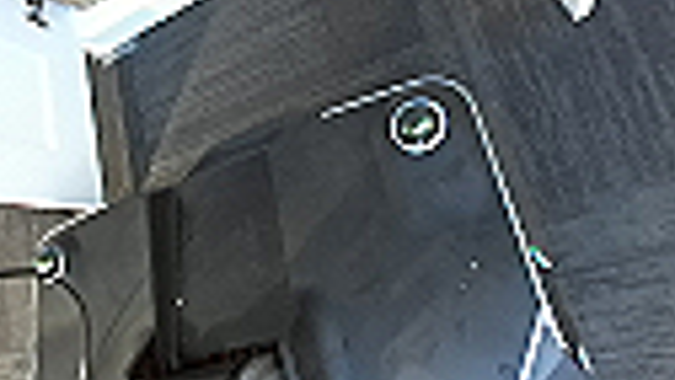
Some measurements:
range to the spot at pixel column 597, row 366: 632 mm
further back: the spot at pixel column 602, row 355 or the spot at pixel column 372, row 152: the spot at pixel column 602, row 355
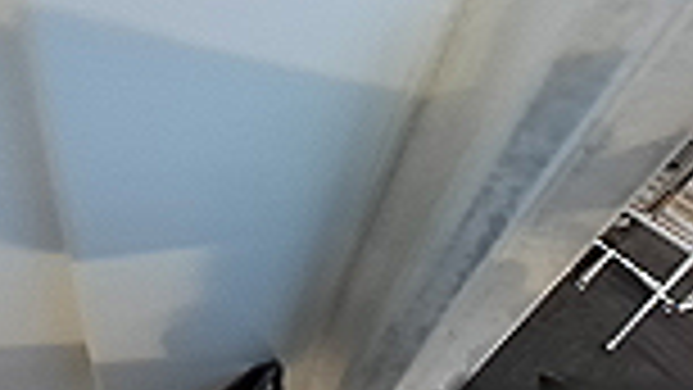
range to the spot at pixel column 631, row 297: 1709 mm
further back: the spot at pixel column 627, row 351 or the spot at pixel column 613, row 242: the spot at pixel column 613, row 242
